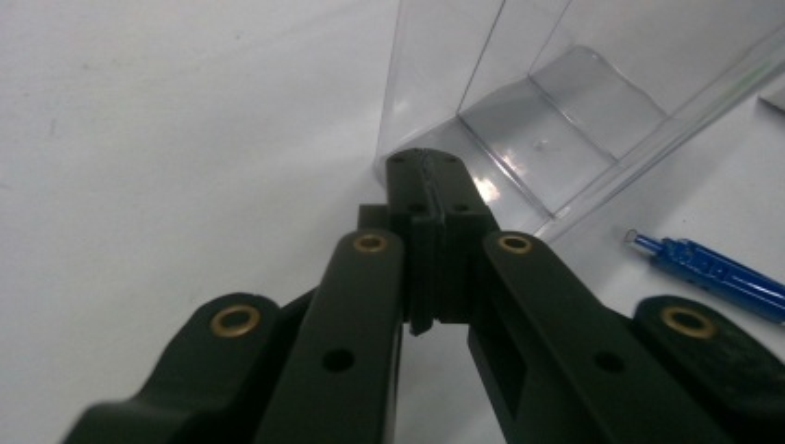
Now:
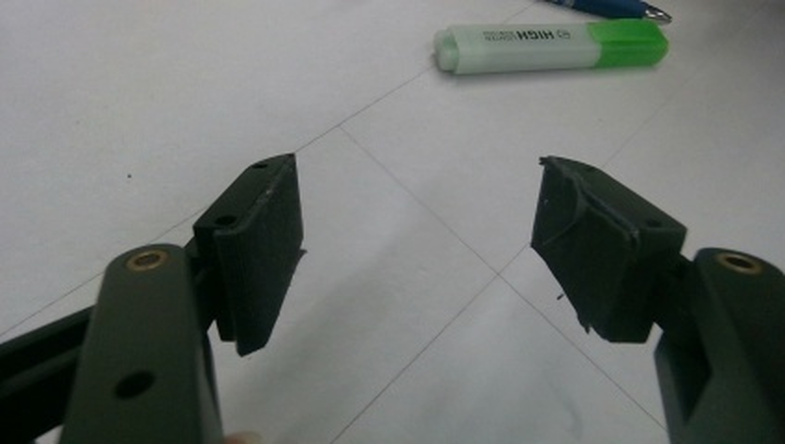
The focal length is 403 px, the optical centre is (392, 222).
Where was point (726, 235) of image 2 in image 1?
out of view
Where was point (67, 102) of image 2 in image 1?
out of view
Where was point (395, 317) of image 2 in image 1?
out of view
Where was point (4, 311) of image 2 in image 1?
out of view
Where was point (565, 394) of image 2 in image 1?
out of view
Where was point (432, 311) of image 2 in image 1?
out of view
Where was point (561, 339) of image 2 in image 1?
out of view
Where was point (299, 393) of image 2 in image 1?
out of view
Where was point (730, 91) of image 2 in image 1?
out of view
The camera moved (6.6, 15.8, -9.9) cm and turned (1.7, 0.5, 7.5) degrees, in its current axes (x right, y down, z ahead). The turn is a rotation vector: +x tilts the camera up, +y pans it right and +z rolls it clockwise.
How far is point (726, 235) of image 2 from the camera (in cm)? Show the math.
Match in image 1: out of view, so can't triangulate
Estimated depth ≈ 16.6 cm
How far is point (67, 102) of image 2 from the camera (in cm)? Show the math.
Match in image 1: out of view, so can't triangulate
Estimated depth ≈ 16.9 cm
